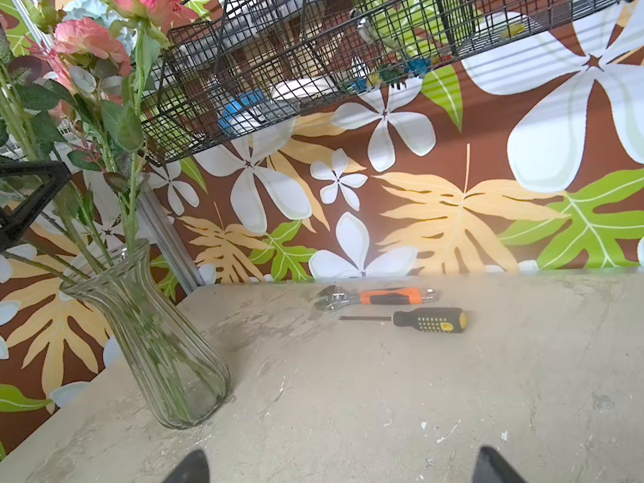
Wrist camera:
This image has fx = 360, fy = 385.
Query: Work out how far the surface at (115, 454) is from the camera's viewpoint.
(A) 47 cm (B) 26 cm
Result: A
Query: Need depth of the surface at (567, 31) from the camera.
(A) 26 cm (B) 37 cm
Result: B
Query: What is the depth value of the surface at (71, 61)?
(A) 40 cm (B) 19 cm (C) 86 cm
Result: A
Query: Between the surface at (2, 238) and the surface at (115, 454), how far is it?
(A) 61 cm (B) 31 cm (C) 118 cm (D) 229 cm
Result: B
